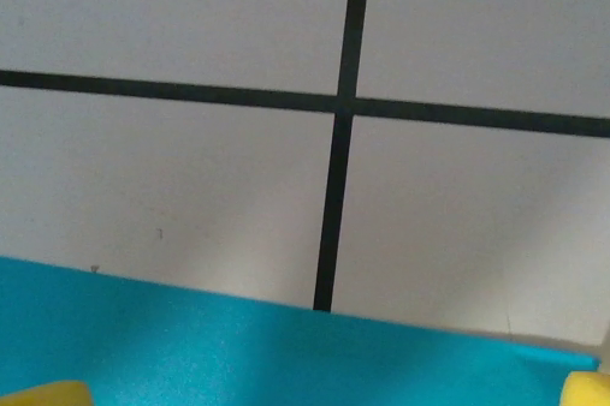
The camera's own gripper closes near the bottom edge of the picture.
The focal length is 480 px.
> Give me the fingertip distance to the paper seen at (x=289, y=402).
0.7in
